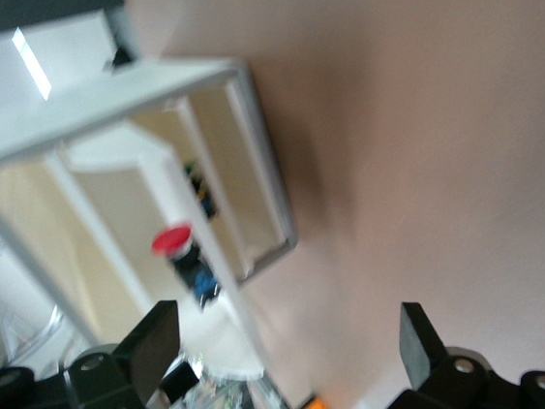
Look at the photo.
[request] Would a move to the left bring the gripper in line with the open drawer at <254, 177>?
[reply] Yes
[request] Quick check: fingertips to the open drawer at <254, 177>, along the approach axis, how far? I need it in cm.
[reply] 37
